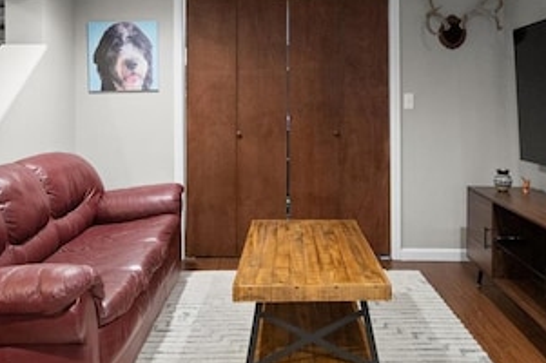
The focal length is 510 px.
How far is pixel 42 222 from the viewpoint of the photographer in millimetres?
2924

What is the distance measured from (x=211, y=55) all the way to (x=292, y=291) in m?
2.56

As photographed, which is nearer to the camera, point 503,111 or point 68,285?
point 68,285

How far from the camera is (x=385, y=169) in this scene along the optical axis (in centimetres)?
425

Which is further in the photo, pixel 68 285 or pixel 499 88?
pixel 499 88

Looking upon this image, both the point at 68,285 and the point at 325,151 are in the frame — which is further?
the point at 325,151

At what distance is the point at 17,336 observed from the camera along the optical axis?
6.45 feet

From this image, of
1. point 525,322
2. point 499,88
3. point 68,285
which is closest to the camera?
point 68,285

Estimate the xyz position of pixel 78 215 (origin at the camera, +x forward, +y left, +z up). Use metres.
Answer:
(3.35, 1.22, -0.19)

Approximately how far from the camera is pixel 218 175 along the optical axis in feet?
14.3

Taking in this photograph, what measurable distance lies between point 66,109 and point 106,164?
557 millimetres

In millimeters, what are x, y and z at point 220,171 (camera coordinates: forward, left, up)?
(4344, 436, 108)

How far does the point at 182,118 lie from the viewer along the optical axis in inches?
169

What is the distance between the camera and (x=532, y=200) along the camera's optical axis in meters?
3.28

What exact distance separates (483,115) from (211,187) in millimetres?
2319

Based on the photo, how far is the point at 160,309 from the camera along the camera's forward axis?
10.2 feet

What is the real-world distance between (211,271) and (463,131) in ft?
7.55

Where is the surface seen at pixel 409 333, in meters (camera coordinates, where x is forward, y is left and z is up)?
(2.96, -0.75, -0.81)

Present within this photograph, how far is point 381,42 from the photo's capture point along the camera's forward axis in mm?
4092

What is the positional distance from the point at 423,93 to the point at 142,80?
234 centimetres

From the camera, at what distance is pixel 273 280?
228 cm

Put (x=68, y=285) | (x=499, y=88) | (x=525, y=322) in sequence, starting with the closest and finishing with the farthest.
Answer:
(x=68, y=285), (x=525, y=322), (x=499, y=88)

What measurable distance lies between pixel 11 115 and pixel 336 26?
8.16 ft
